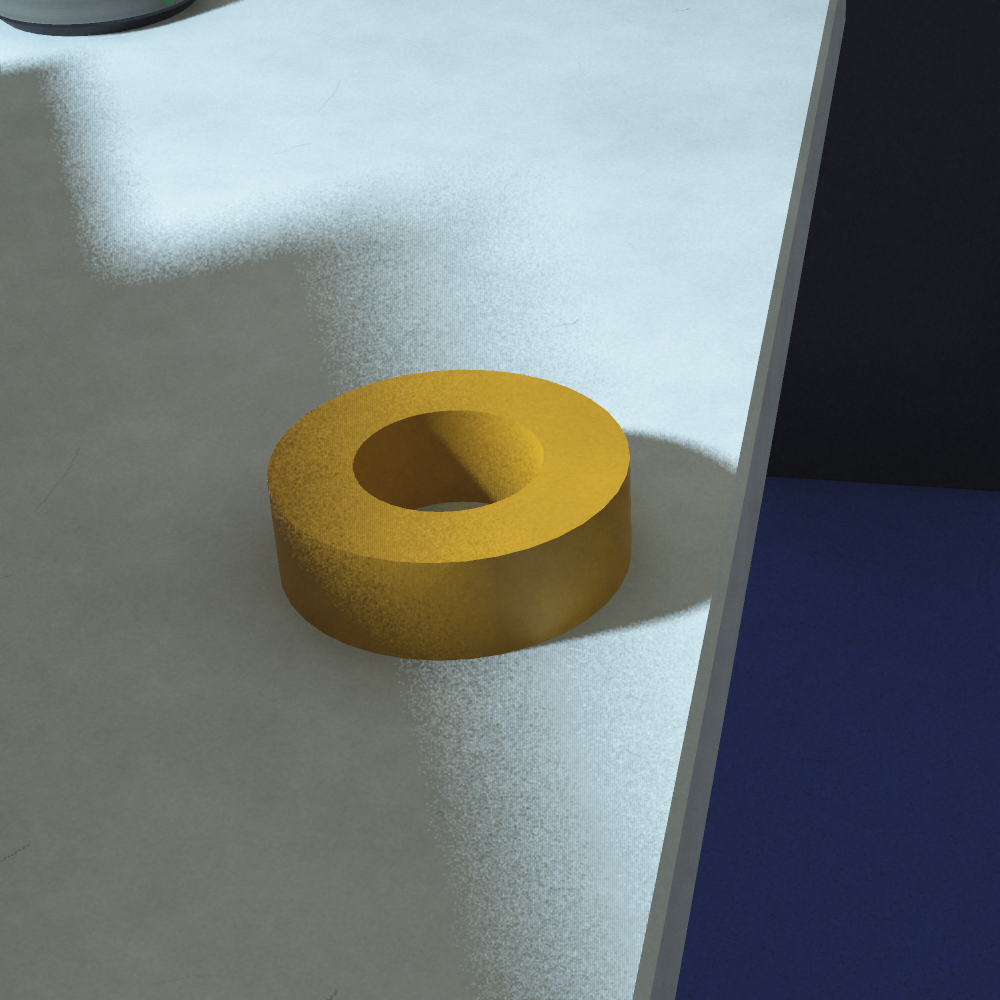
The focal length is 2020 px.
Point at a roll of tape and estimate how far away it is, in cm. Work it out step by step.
Position in the image: (451, 559)
Edges: (273, 524), (630, 505)
Span in the image = sqrt((630 - 273)^2 + (524 - 505)^2) = 358 px
Physical span: about 5.8 cm
Distance from the camera = focal length * physical span / span in the image = 2020 * 5.8 / 358 = 32.7 cm
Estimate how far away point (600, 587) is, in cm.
33.0
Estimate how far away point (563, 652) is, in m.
0.32
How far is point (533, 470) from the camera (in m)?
0.35
